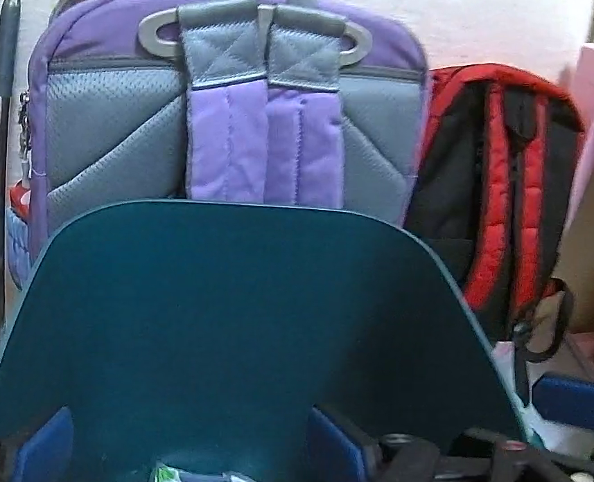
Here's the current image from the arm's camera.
[request] Is the point at (x=166, y=356) in excess of 200 mm from the lens? Format: JSON
[reply] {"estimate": true}
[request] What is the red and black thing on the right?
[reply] It is a backpack with padded shoulder straps.
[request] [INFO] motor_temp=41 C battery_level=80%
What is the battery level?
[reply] The battery level is 80%.
[request] Give me the depth of the point at (x=373, y=25). Answer in mm. Format: JSON
[reply] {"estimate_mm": 327}
[request] Any idea how far the dark teal trash bin at (x=231, y=312) is from the point at (x=333, y=270) in mm? Format: JSON
[reply] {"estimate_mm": 73}
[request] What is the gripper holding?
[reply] Nothing that can be clearly seen
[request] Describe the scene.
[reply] A large, smooth dark teal object with a curved top edge fills the foreground, with dark gripper parts and blue pads along the bottom. Behind it are a purple and gray backpack and a red and black one, in front of a pale wall. A small bit of something green and white shows at the bottom edge.
[request] Which of the two, the point at (x=556, y=230) or the dark teal trash bin at (x=231, y=312), is further from the camera? Format: JSON
[reply] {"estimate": "point at (x=556, y=230)"}
